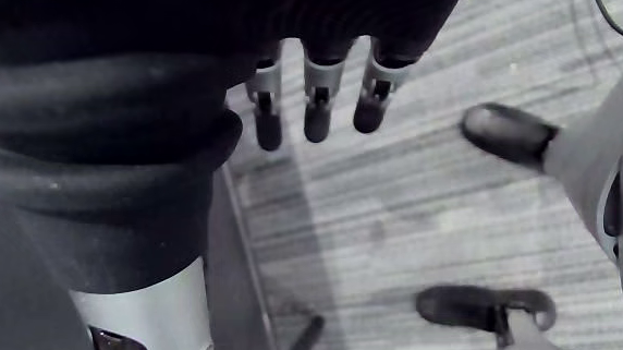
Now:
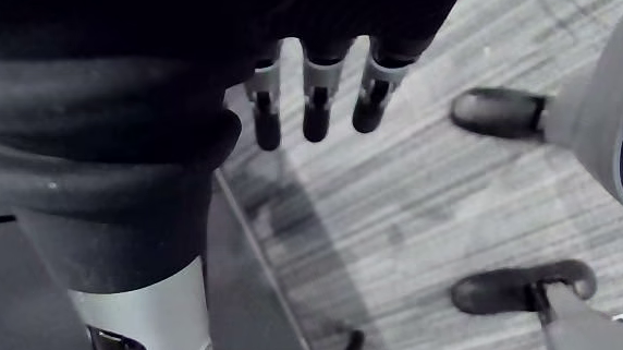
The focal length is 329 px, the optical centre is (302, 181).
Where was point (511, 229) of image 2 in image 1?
[490, 250]
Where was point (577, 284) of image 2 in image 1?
[538, 314]
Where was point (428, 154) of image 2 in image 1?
[429, 159]
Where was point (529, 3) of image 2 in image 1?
[566, 29]
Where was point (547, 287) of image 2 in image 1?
[509, 312]
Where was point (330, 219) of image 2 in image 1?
[317, 203]
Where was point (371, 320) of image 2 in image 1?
[335, 308]
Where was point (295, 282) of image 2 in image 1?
[269, 257]
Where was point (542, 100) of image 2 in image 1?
[554, 131]
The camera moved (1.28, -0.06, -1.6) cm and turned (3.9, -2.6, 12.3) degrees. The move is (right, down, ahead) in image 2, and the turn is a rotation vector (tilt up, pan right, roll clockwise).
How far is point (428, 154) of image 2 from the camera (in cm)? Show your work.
Same point in image 1: (429, 159)
Lens distortion: small
With the camera's turn undone = (429, 159) rotated by (-3.9, 2.6, -12.3) degrees = (440, 153)
Disparity in x = 440 - 428 = 12 px
Pixels from centre = 440 - 302 = 138 px
Depth = (focal length × move right - pixels from centre × move ahead) / disparity = (329 × 1.28 - 138 × (-1.6)) / 12 = (421.12 - (-220.8)) / 12 = 641.92 / 12 = 53.5 cm
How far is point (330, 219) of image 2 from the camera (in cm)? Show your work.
Same point in image 1: (317, 203)
Lens distortion: small
With the camera's turn undone = (317, 203) rotated by (-3.9, 2.6, -12.3) degrees = (339, 220)
Disparity in x = 339 - 330 = 9 px, too small to triangulate
Estimated depth ≈ 60.8 cm
